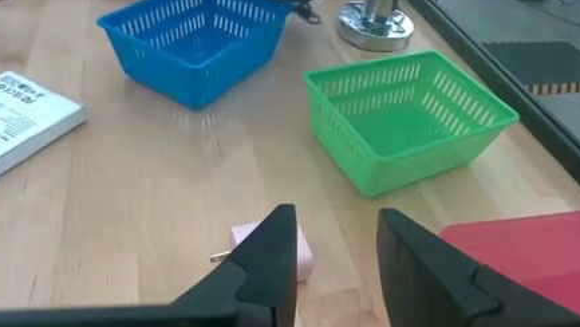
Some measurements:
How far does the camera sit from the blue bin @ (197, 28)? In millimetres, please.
~482 mm
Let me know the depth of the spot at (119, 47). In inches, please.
~15 in
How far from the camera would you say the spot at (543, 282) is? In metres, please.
~0.30 m
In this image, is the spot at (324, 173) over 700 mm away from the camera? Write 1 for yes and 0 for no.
0
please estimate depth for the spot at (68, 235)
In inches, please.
~11 in
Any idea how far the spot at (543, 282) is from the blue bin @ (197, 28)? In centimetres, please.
~41 cm
